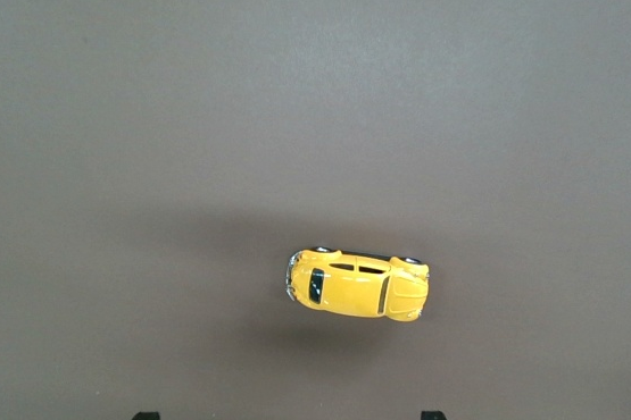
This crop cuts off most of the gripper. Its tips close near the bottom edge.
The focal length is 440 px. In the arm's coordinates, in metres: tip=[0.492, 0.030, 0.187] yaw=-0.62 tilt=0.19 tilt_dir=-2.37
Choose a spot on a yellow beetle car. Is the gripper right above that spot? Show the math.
Yellow beetle car: at (332, 280)
Where the gripper would land: (313, 274)
Offset right in the image ≈ 0.015 m
Offset up in the image ≈ -0.003 m
Image right, in the arm's axes = (cos(yaw), sin(yaw)) = (cos(-0.62), sin(-0.62)) = (0.814, -0.581)
Image up, in the arm's axes = (-sin(yaw), cos(yaw)) = (0.581, 0.814)
Move = offset right × image right + offset up × image up = 0.015 × (0.814, -0.581) + (-0.003) × (0.581, 0.814) = (0.010, -0.011) m
Target = tip + move = (0.492, 0.030) + (0.010, -0.011) = (0.502, 0.019) m
Length of the move = √(0.010² + (-0.011)²) = 0.015 m
Lined up (within 0.02 m)? 0.015 < 0.02, so yes
